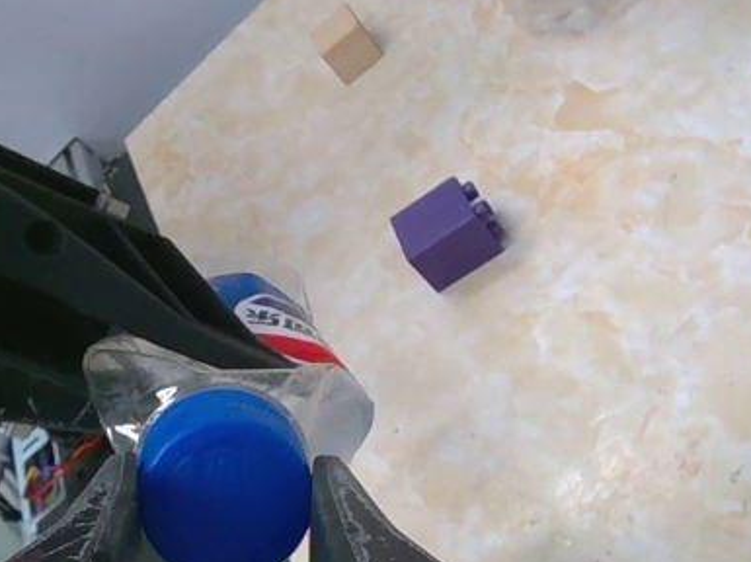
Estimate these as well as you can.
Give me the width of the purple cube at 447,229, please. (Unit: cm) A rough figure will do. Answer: Just about 4cm.
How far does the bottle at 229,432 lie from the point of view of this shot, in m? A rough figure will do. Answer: 0.14m.
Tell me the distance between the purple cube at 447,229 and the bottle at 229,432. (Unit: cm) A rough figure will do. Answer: My estimate is 29cm.
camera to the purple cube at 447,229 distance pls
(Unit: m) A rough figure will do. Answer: Roughly 0.39m.
